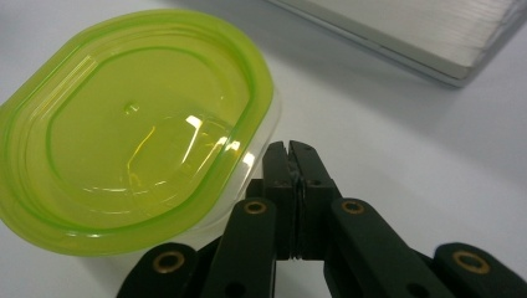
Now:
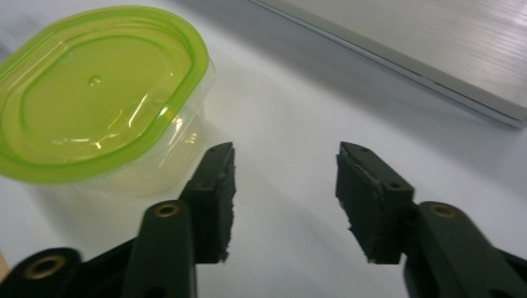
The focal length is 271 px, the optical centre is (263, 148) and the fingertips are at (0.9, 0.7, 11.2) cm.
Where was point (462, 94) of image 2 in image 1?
[406, 56]
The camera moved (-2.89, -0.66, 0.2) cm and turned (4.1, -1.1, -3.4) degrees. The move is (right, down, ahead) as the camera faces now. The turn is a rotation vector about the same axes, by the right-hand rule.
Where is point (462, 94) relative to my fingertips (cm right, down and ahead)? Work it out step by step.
In image 1: (406, 56)
Lens distortion: small
Without the rotation = (406, 56) rotated by (-4.1, 1.1, 3.4) degrees = (414, 85)
Parallax in x = 414 - 462 = -48 px
Pixels from centre = 414 - 263 = 151 px
Depth = (focal length * move right - pixels from centre * move ahead) / parallax = (271 * (-2.89) - 151 * 0.2) / (-48) = (-783.19 - 30.2) / (-48) = -813.39 / (-48) = 16.9 cm
Right of the camera ≈ 12.6 cm
Down from the camera ≈ -3.4 cm
From the fingertips = (right, down, depth) - fingertips = (12.6, -3.4, 16.9) - (0.9, 0.7, 11.2) = (11.7, -4.1, 5.7) cm
Would the fingertips close on that exact spot? no
